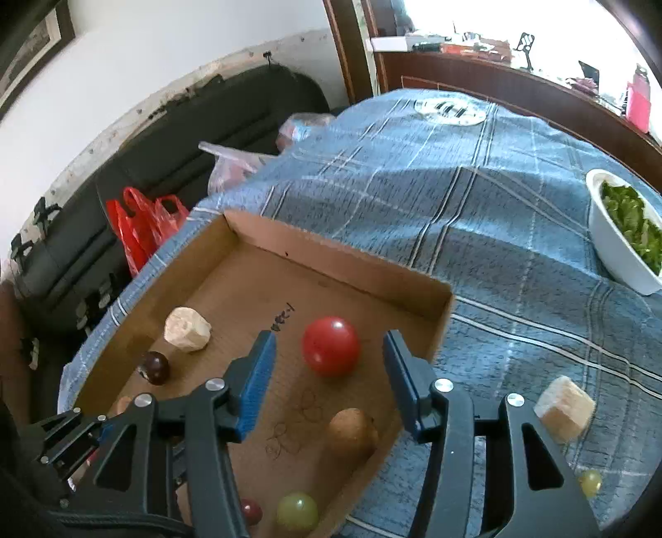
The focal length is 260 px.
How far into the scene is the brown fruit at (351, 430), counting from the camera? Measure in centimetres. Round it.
10
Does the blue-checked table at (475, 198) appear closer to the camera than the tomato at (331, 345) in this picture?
no
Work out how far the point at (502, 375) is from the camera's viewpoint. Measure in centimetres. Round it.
11
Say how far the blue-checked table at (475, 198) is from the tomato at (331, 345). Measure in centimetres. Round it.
18
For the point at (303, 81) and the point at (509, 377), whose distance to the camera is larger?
point at (303, 81)
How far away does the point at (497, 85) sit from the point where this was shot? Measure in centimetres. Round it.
42
